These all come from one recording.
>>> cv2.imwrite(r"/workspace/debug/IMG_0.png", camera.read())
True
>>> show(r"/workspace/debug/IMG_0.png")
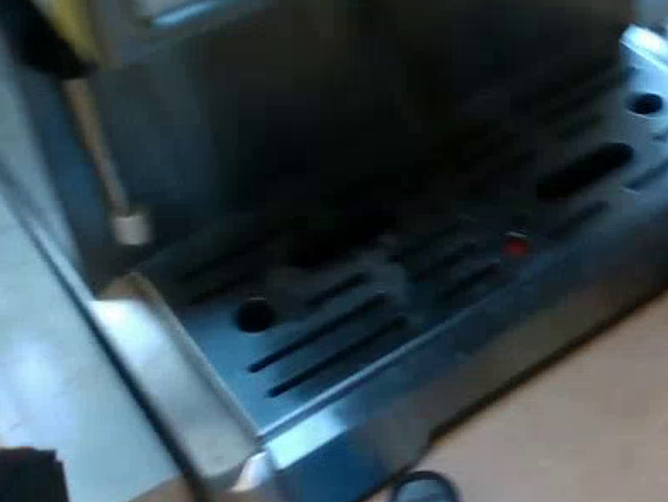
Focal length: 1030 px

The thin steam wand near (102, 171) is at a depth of 41.6 cm.
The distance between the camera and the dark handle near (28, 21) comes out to 36.5 cm.
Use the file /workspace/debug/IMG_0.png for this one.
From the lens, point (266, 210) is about 47.7 cm away.
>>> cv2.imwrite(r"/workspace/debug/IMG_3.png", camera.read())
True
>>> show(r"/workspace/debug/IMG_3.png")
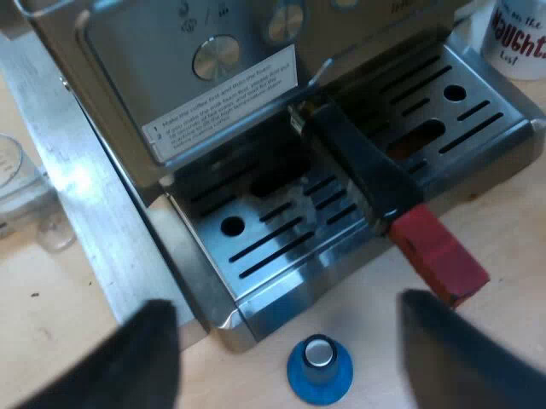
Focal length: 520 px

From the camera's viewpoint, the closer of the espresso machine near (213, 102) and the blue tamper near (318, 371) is the espresso machine.
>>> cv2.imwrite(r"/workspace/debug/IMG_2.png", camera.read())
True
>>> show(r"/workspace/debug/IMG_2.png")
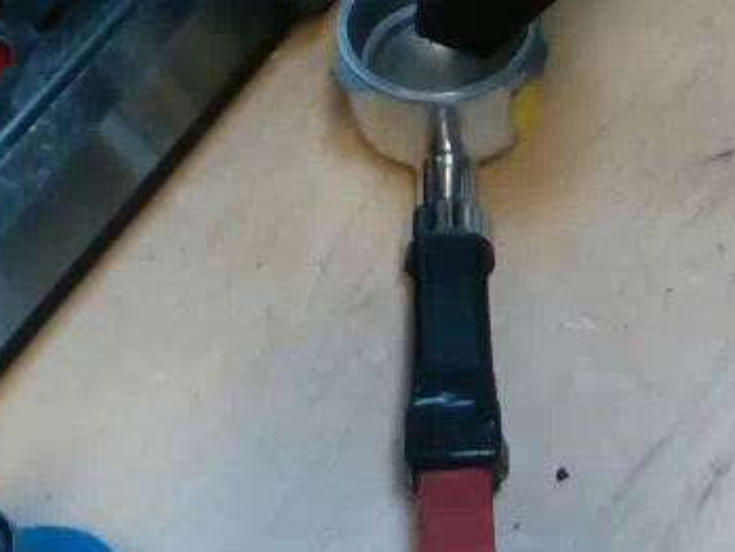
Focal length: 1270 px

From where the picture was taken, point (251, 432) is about 35.7 cm away.
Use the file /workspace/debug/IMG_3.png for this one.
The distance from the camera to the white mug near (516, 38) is 47.5 cm.
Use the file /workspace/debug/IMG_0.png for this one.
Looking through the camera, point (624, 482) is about 42.0 cm away.
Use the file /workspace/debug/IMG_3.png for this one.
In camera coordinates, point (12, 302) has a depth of 45.2 cm.
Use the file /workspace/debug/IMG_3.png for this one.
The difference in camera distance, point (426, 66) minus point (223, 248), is 6.3 cm.
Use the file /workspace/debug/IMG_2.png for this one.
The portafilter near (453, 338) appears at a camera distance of 34.0 cm.
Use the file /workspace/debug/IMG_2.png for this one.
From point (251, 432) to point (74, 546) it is 5.6 cm.
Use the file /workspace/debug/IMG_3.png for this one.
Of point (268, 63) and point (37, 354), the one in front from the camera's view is point (268, 63).
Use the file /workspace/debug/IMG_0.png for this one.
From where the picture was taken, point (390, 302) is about 43.1 cm away.
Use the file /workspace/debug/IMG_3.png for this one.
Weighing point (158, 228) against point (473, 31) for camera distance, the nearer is point (158, 228).
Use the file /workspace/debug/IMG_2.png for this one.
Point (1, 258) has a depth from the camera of 33.5 cm.
